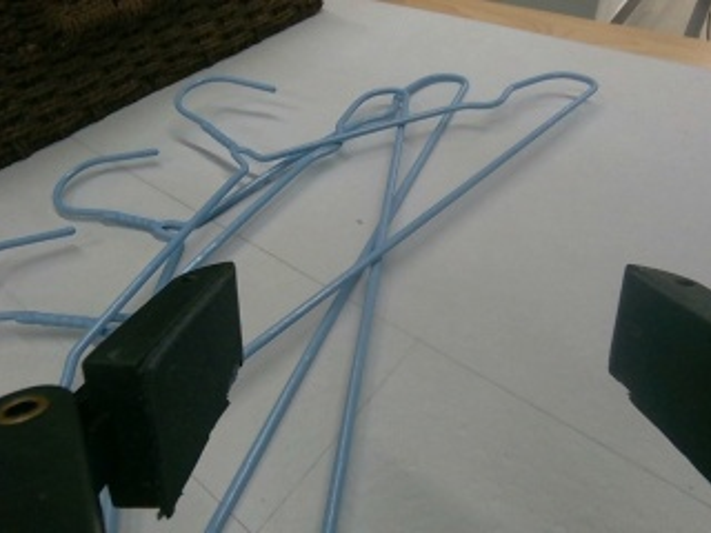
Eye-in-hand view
<question>Distance of the surface at 601,96 from the lens? [millimeters]</question>
<answer>approx. 310 mm</answer>
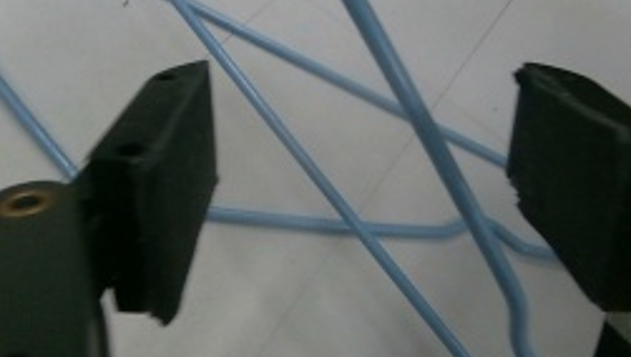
<question>Distance of the surface at 536,142 from the lens? [millimeters]</question>
<answer>approx. 103 mm</answer>
